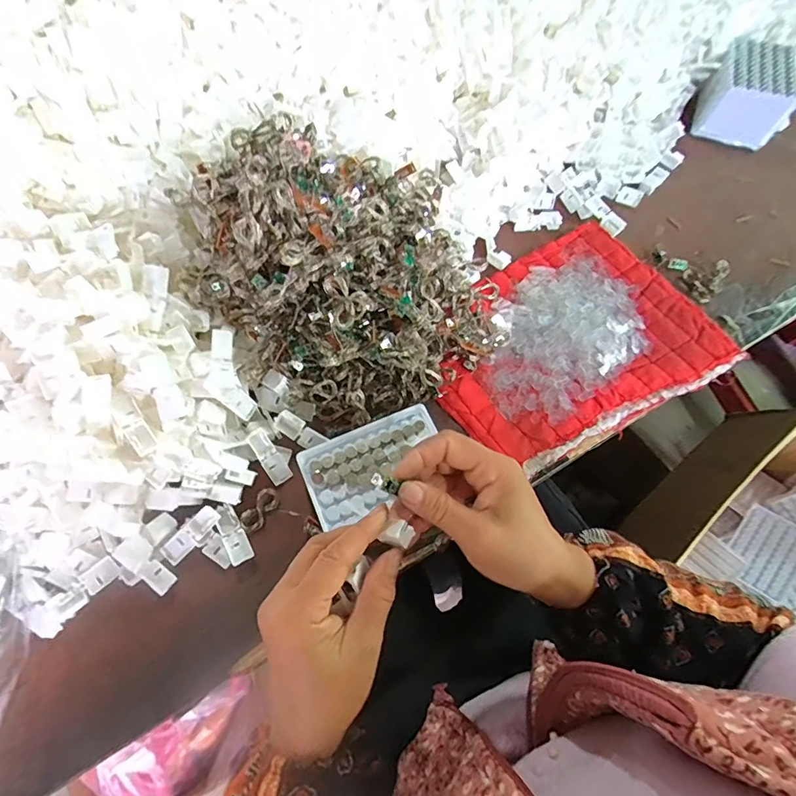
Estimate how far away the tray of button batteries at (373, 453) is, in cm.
42.6
